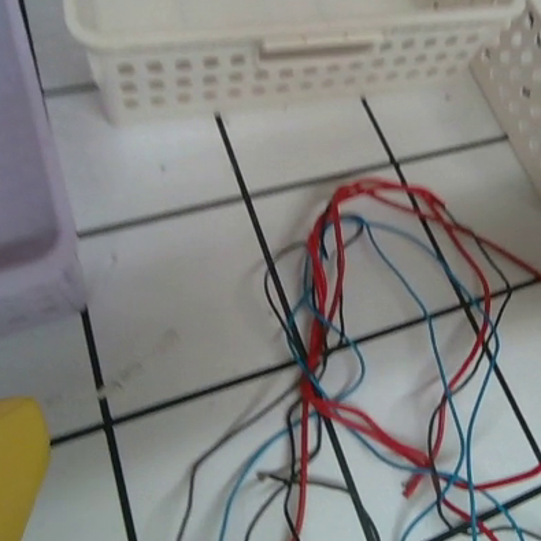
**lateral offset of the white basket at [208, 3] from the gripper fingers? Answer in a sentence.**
Centering the tool tip on the white basket at [208, 3] calls for a sideways translation of 0.071 metres left.

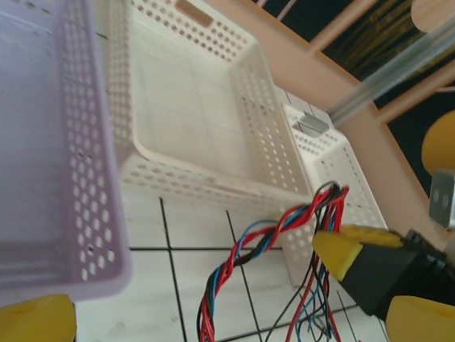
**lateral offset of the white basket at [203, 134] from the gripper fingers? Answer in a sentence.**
Centering the tool tip on the white basket at [203, 134] calls for a sideways translation of 0.036 metres left.

